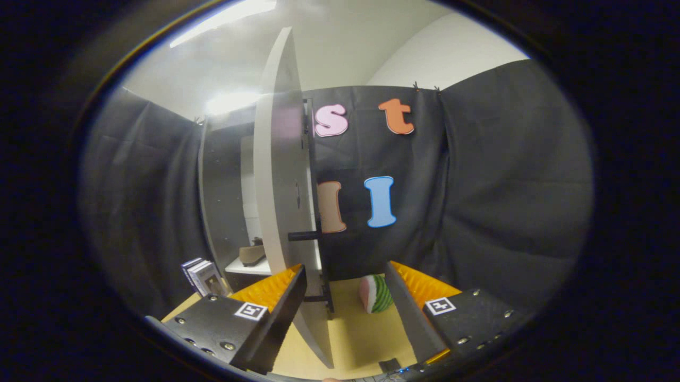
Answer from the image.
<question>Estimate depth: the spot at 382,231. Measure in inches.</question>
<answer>35.9</answer>
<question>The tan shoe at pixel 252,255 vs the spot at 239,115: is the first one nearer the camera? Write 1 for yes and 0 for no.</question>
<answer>0</answer>
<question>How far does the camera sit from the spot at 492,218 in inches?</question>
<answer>20.3</answer>
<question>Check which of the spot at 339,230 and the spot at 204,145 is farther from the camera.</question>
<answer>spot at 339,230</answer>
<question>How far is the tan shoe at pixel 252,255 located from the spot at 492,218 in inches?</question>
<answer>36.4</answer>
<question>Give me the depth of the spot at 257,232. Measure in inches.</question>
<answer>29.2</answer>
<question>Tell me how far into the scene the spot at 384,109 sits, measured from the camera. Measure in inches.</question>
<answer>32.3</answer>
